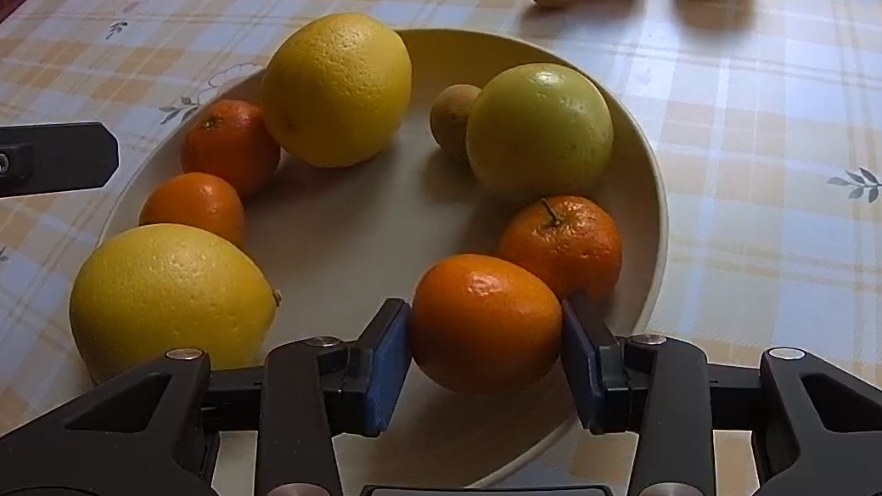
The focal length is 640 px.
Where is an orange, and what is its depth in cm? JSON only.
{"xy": [486, 324], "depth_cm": 12.1}
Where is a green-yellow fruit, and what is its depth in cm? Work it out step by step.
Pixel: (542, 132)
Endpoints: (466, 139), (613, 122)
Size in pixels = √((613 - 466)² + (139 - 122)²) = 148 px
Physical size ≈ 4.6 cm
Distance from the camera = focal length × physical size / size in pixels = 640 × 4.6 / 148 = 19.9 cm
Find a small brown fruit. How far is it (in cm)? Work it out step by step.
Pixel: (454, 120)
Endpoints: (444, 152), (458, 84)
Size in pixels = √((458 - 444)² + (152 - 84)²) = 69 px
Physical size ≈ 2.5 cm
Distance from the camera = focal length × physical size / size in pixels = 640 × 2.5 / 69 = 23.2 cm
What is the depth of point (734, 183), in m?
0.21
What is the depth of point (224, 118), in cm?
22.1
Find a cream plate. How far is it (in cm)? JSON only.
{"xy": [648, 200], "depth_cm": 18.1}
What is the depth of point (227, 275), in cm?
16.7
